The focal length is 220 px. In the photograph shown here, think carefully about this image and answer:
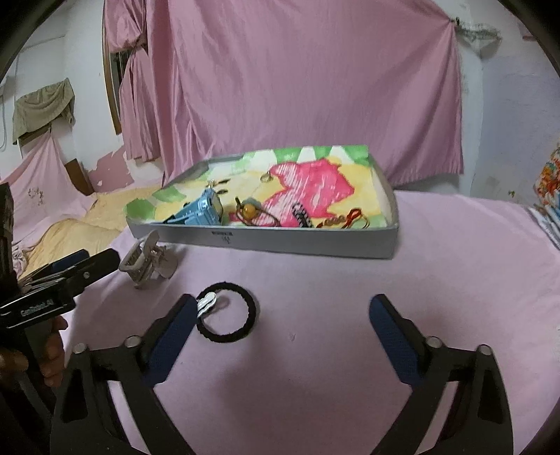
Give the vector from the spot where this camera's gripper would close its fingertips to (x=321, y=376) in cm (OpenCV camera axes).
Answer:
(2.4, 5.4, -1.3)

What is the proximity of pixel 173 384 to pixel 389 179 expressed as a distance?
41.86 inches

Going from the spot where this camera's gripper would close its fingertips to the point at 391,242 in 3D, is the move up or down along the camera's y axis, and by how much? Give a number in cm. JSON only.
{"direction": "up", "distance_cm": 3.1}

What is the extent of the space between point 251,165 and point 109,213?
1.498 m

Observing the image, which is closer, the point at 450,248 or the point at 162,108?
the point at 450,248

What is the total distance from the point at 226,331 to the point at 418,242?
206 millimetres

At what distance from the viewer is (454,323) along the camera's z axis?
120 mm

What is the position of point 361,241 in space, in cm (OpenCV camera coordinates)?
(6.8, 0.5, 17.7)

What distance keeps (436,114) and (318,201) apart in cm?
96.1

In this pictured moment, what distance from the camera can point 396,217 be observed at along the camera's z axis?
0.588ft

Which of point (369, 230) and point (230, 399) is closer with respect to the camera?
point (230, 399)

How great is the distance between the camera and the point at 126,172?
4.796ft

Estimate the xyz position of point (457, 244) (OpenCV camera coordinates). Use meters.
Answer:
(0.200, 0.009, 0.186)

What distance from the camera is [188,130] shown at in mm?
875

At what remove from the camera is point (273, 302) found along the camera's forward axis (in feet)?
0.552

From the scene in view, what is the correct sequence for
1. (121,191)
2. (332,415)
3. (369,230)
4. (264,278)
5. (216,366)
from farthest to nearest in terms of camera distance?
(121,191) > (264,278) > (369,230) > (216,366) > (332,415)

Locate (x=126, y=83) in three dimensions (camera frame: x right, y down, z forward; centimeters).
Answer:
(-111.9, -109.9, 94.2)

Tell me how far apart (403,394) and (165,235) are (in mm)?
285

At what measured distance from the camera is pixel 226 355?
0.439 feet

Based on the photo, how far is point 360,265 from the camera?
0.186 meters

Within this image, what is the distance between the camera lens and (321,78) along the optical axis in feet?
2.459

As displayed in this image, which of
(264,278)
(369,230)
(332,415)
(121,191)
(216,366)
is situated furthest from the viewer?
(121,191)

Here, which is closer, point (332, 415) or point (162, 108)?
point (332, 415)

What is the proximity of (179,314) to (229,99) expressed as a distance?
1.021 metres

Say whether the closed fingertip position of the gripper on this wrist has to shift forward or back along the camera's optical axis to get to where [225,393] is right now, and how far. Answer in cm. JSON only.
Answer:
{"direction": "back", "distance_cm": 1.8}

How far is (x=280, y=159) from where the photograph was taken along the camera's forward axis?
390 mm

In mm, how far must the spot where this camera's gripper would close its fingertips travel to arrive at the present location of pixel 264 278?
63
